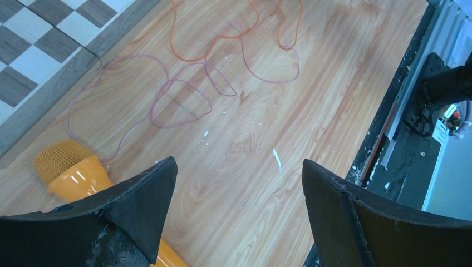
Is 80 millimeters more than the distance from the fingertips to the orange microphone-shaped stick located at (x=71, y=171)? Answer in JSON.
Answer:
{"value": false}
